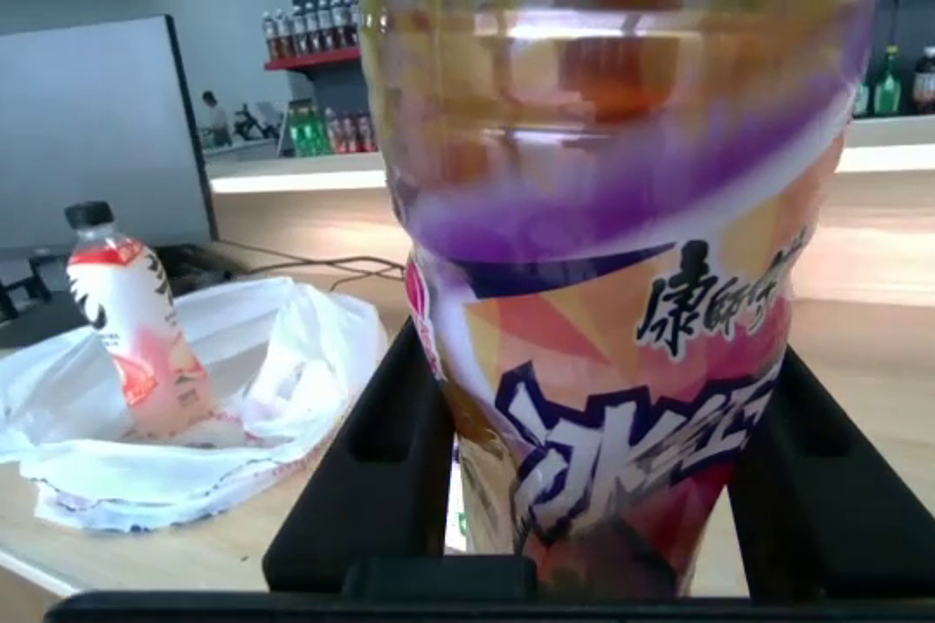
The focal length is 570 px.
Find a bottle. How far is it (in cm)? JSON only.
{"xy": [120, 288], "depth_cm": 46.3}
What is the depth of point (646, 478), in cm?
8.2
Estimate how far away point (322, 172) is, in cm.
68.3
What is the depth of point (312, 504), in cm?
7.3
